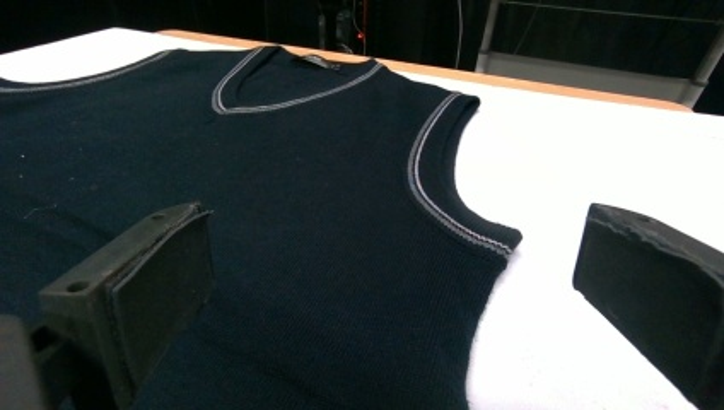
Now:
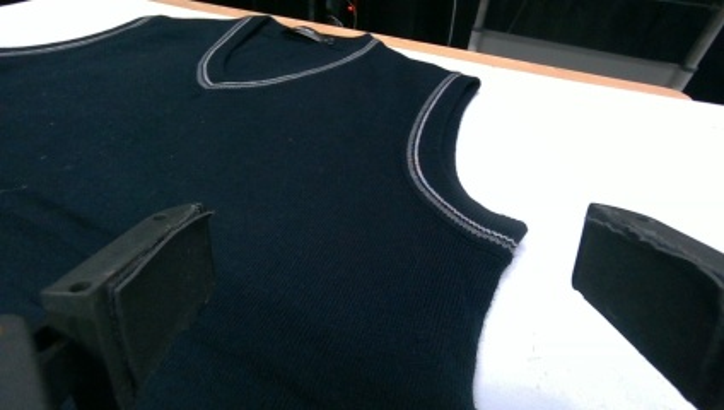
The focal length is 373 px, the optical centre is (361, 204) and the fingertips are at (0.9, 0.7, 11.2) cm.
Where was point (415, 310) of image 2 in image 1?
[411, 311]
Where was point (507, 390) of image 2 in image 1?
[500, 386]
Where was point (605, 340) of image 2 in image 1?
[601, 340]
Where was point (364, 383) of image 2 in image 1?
[362, 378]
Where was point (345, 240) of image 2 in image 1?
[347, 248]
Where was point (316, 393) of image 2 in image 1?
[317, 388]
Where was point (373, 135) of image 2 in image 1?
[375, 152]
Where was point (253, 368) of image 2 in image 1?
[259, 366]
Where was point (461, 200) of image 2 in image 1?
[459, 211]
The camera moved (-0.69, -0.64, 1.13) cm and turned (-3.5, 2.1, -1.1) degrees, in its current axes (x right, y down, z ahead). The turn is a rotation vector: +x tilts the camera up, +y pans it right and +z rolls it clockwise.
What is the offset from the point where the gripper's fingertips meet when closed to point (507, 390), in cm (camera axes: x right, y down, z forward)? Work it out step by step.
Match in image 1: (500, 386)
Lens distortion: small
Without the rotation = (500, 386) rotated by (3.5, -2.1, 1.1) degrees = (478, 359)
Shift in y = 359 - 390 = -31 px
Pixels from centre = 359 - 204 = 155 px
Depth = (focal length * move down - pixels from centre * move ahead) / shift = (373 * (-0.64) - 155 * 1.13) / (-31) = (-238.72 - 175.15) / (-31) = -413.87 / (-31) = 13.4 cm
Right of the camera = (x - centre x) * depth / focal length = (507 - 361) * 13.4 / 373 = 5.2 cm
Down from the camera = (y - centre y) * depth / focal length = (390 - 204) * 13.4 / 373 = 6.7 cm
From the fingertips = (right, down, depth) - fingertips = (5.2, 6.7, 13.4) - (0.9, 0.7, 11.2) = (4.3, 6.0, 2.2) cm
Between the fingers? no
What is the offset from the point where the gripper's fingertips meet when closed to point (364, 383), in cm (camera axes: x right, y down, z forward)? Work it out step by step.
Match in image 1: (362, 378)
Lens distortion: small
Without the rotation = (362, 378) rotated by (3.5, -2.1, 1.1) degrees = (345, 351)
Shift in y = 351 - 383 = -32 px
Pixels from centre = 351 - 204 = 147 px
Depth = (focal length * move down - pixels from centre * move ahead) / shift = (373 * (-0.64) - 147 * 1.13) / (-32) = (-238.72 - 166.11) / (-32) = -404.83 / (-32) = 12.7 cm
Right of the camera = (x - centre x) * depth / focal length = (364 - 361) * 12.7 / 373 = 0.1 cm
Down from the camera = (y - centre y) * depth / focal length = (383 - 204) * 12.7 / 373 = 6.1 cm
From the fingertips = (right, down, depth) - fingertips = (0.1, 6.1, 12.7) - (0.9, 0.7, 11.2) = (-0.8, 5.4, 1.5) cm
Between the fingers? no
